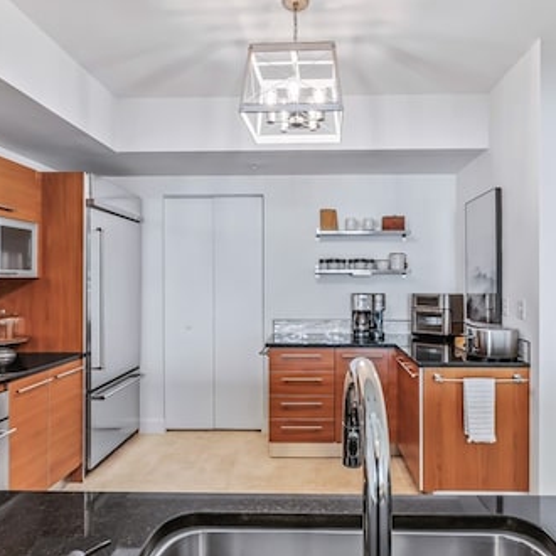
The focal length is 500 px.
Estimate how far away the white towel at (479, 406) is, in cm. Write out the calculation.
Opposite edges: (479, 377), (480, 443)
Actual size ≈ 38.5 cm
Size in pixels = √((480 − 479)² + (443 − 377)²) = 66 px
Distance from the camera = focal length × actual size ÷ size in pixels = 500 × 38.5 ÷ 66 = 291.7 cm
